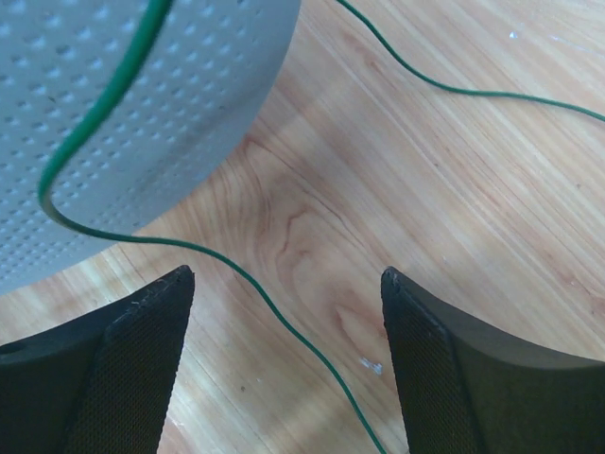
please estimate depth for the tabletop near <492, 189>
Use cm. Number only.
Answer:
17.8
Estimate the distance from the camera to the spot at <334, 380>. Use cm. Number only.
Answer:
16.9
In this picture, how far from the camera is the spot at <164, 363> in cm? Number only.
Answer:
11.9
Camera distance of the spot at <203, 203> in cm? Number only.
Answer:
18.3
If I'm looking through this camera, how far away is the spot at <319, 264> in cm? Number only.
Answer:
17.6
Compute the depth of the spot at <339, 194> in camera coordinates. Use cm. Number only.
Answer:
18.0
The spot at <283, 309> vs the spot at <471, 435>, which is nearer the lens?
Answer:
spot at <471, 435>
